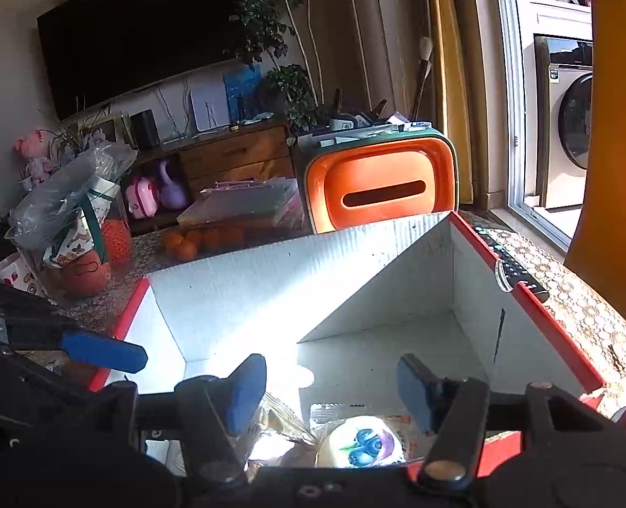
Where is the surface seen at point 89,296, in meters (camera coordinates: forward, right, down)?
(0.537, -0.358, 0.064)

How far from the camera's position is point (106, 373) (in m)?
0.215

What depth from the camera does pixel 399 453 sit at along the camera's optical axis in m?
0.193

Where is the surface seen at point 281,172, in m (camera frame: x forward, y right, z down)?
(1.757, -0.146, -0.380)

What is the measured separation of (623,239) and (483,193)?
119.4 cm

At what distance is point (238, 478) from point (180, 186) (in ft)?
6.132

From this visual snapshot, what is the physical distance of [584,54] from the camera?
1217 millimetres

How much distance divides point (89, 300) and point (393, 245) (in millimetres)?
480

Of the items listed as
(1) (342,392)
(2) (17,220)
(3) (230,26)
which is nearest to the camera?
(1) (342,392)

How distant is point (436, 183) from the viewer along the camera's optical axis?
442 mm

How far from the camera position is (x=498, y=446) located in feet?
0.421

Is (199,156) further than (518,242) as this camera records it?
Yes

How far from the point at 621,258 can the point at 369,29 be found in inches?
57.08

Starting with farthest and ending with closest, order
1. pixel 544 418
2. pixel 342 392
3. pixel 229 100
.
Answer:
1. pixel 229 100
2. pixel 342 392
3. pixel 544 418

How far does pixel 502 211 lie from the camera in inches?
60.38

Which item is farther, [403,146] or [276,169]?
[276,169]

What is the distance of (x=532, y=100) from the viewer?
1340 millimetres

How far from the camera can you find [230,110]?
1.904 metres

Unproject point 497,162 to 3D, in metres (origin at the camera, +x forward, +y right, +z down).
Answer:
(1.469, 0.778, -0.399)

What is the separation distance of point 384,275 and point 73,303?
1.643ft

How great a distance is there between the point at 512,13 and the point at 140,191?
1848 mm

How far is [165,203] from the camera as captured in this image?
5.936 ft

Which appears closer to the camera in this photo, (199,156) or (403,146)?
(403,146)
